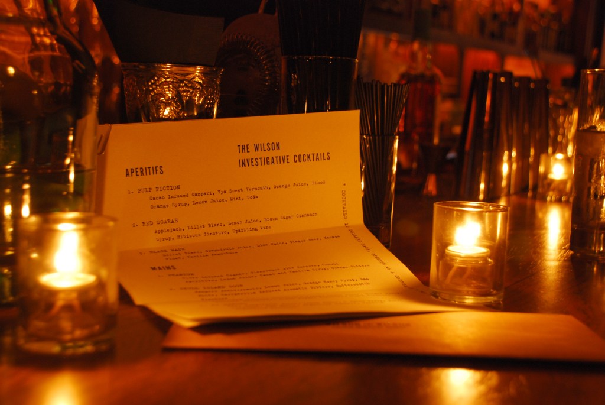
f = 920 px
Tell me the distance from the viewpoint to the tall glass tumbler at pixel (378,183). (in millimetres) The camera is 801 mm from the tall glass tumbler at pixel (378,183).
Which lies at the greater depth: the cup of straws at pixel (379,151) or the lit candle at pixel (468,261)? The cup of straws, it's more distant.
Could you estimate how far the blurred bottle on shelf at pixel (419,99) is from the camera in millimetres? It's about 1474 mm away.
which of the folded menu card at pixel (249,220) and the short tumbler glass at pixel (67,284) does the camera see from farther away The folded menu card is further.
